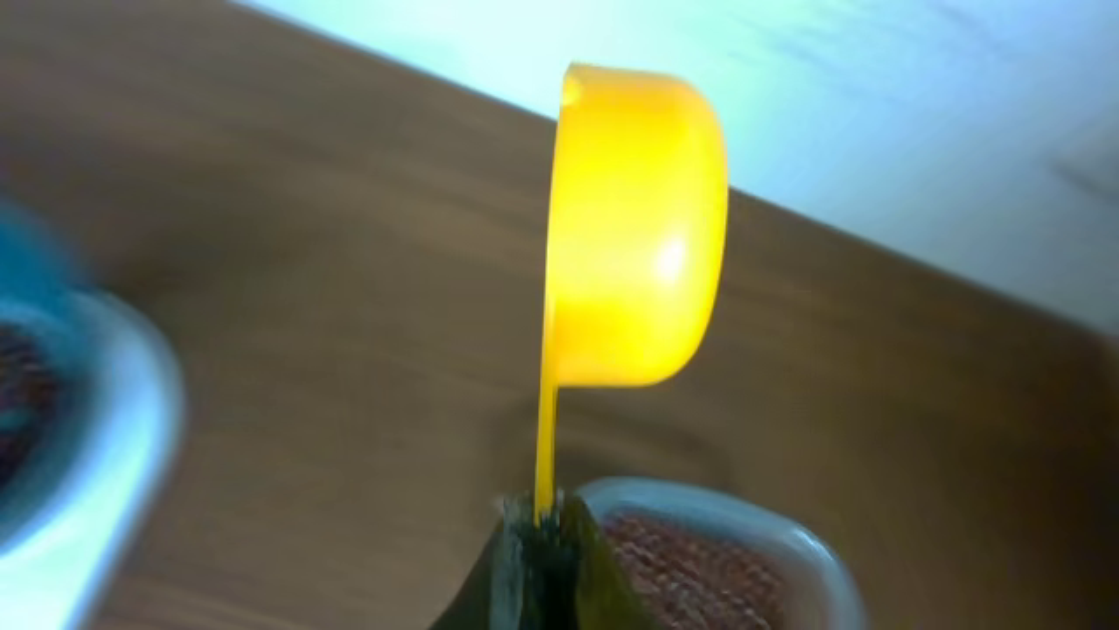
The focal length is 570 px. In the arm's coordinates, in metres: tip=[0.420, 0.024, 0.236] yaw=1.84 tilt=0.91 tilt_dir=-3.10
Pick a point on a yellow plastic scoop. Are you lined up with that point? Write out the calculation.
Yellow plastic scoop: pixel (639, 168)
Going straight down, the gripper lands at: (430, 566)
Offset right in the picture ~ 0.008 m
Offset up in the picture ~ 0.055 m
Picture right, in the arm's axes = (cos(yaw), sin(yaw)) = (cos(1.84), sin(1.84)) = (-0.266, 0.964)
Picture up, in the arm's axes = (-sin(yaw), cos(yaw)) = (-0.964, -0.266)
Move = offset right * picture right + offset up * picture up = 0.008 * (-0.266, 0.964) + 0.055 * (-0.964, -0.266) = (-0.055, -0.007) m
Goal = tip + move = (0.420, 0.024) + (-0.055, -0.007) = (0.365, 0.017) m
Length of the move = sqrt((-0.055)**2 + (-0.007)**2) = 0.055 m
Lined up (within 0.02 m)? 0.055 >= 0.02, so no
